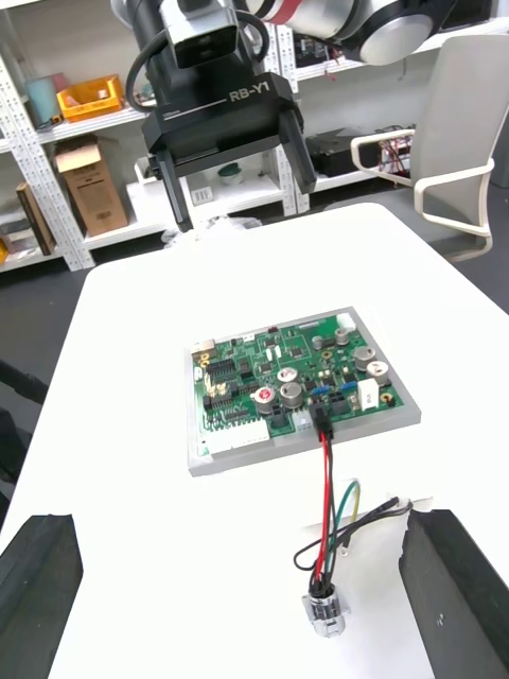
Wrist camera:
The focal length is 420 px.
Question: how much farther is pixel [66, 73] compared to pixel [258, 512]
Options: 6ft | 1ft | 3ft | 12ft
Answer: 6ft

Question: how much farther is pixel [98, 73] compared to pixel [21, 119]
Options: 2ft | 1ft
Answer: 1ft

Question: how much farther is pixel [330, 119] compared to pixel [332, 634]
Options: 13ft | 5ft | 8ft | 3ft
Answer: 8ft

